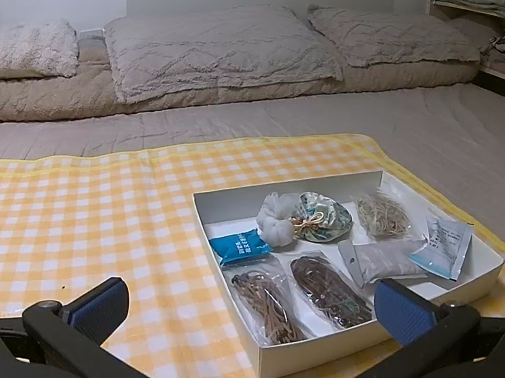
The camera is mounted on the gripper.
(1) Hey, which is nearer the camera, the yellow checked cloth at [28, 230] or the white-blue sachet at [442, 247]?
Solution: the white-blue sachet
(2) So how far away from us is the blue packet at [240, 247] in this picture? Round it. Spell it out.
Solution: forty-four centimetres
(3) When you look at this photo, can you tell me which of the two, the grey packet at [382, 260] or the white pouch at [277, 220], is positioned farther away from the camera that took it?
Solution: the white pouch
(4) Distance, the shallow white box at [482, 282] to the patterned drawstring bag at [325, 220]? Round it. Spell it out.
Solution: twenty-two centimetres
